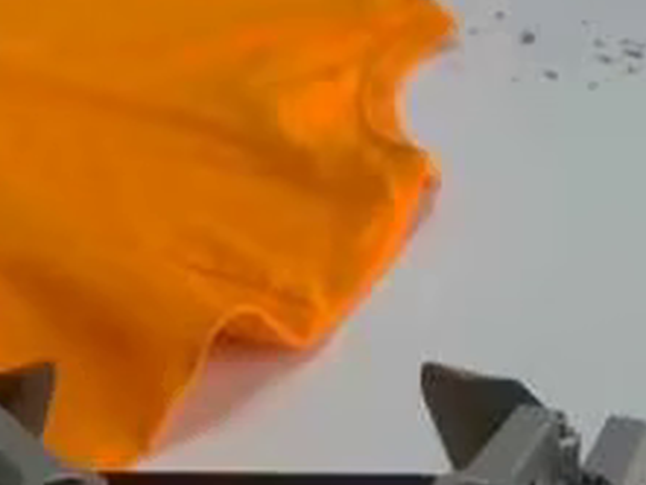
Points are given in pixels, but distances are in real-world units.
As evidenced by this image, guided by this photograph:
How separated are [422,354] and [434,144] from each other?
0.449 feet

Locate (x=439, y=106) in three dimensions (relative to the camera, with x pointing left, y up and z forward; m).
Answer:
(-0.055, 0.066, 0.470)

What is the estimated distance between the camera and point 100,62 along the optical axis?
0.472m

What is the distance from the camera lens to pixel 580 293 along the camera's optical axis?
1.210 ft

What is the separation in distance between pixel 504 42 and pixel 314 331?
0.265 meters

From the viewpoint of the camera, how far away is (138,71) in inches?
18.38

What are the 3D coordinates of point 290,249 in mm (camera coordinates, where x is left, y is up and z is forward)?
(14, -2, 368)

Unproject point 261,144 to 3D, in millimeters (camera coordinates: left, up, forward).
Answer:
(28, 44, 424)

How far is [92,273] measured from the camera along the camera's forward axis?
0.334 metres

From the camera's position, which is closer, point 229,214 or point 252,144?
point 229,214

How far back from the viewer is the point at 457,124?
0.458 meters

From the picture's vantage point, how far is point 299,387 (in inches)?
12.44

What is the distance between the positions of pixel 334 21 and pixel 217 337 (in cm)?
25.9

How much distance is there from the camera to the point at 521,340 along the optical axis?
1.131ft

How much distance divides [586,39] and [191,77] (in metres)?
0.226

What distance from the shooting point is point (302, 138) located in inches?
16.75

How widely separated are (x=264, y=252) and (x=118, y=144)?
3.84 inches

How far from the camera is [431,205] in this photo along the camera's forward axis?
0.403 metres

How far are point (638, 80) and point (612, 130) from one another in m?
0.060
